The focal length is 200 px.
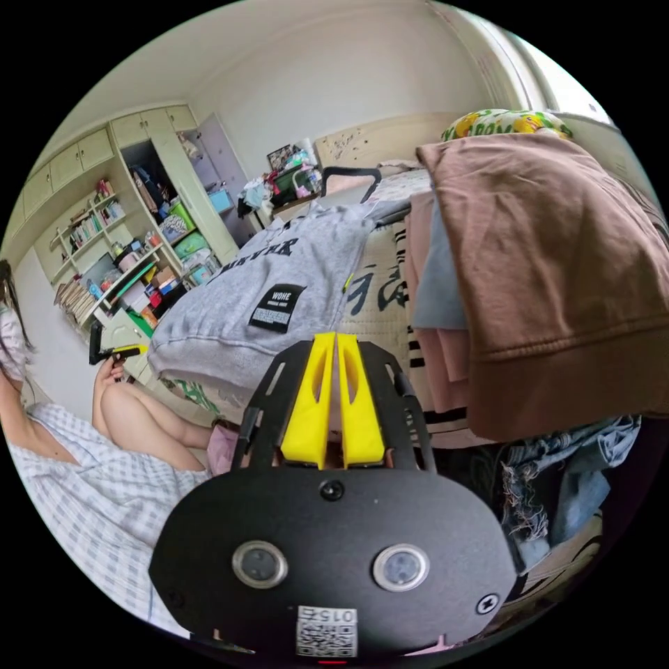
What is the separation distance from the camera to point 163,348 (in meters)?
0.370

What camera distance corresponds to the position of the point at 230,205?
2.345 metres

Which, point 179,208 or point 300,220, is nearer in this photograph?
point 300,220

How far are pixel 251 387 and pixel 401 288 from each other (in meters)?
0.263

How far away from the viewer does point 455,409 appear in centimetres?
17.0

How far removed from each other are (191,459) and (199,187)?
10.000 ft

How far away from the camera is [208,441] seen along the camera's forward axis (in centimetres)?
59.2

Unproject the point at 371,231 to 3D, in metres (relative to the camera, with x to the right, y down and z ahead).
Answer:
(0.084, -0.239, 0.395)

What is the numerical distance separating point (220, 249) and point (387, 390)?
2940mm

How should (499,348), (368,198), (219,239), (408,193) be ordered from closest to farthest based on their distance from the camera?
(499,348), (408,193), (368,198), (219,239)

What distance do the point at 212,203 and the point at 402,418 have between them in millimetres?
3280

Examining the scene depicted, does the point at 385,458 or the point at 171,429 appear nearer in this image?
the point at 385,458

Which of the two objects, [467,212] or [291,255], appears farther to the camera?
[291,255]

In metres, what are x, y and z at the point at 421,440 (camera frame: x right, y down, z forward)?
(0.032, 0.036, 0.061)

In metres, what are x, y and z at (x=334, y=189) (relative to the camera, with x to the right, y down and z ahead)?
(0.013, -1.318, 1.456)

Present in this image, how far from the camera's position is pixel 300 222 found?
25.63 inches

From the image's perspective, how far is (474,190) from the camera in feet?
0.412

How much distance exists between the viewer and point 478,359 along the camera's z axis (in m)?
0.111

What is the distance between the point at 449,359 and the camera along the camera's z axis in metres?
0.155

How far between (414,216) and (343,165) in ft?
7.462

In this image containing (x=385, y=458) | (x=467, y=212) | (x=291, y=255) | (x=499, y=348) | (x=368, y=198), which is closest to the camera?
(x=385, y=458)

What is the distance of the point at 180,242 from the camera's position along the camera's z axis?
1.815m

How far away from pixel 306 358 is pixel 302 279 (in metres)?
0.220
